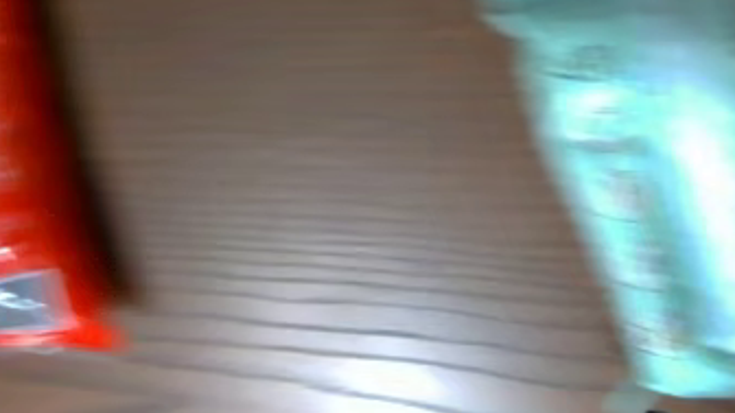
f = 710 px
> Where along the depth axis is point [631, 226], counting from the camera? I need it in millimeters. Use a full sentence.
From where the picture was taken, point [631, 226] is about 180 millimeters away.
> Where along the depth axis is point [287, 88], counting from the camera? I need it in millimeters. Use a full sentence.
From where the picture was taken, point [287, 88] is about 207 millimeters away.
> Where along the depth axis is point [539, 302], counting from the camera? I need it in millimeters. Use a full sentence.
From where the picture was taken, point [539, 302] is about 209 millimeters away.
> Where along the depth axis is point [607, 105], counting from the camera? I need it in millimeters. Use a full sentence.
From where the picture was taken, point [607, 105] is about 171 millimeters away.
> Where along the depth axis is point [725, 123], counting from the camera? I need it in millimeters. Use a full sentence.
From where the picture was taken, point [725, 123] is about 167 millimeters away.
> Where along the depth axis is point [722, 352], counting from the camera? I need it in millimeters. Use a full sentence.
From where the picture was taken, point [722, 352] is about 186 millimeters away.
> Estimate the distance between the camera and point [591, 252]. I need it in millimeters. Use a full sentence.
The photo places point [591, 252] at a depth of 203 millimeters.
